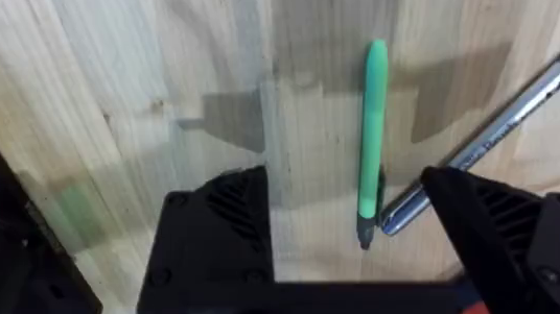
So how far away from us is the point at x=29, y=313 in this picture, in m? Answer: Depth: 0.255 meters.
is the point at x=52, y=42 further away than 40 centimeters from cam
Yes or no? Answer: no
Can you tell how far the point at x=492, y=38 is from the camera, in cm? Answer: 19.2 centimeters.
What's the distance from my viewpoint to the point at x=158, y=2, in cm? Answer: Maybe 16.0 centimeters.
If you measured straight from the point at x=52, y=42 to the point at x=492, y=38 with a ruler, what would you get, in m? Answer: Around 0.208 meters, point to point.
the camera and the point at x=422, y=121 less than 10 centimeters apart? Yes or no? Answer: no
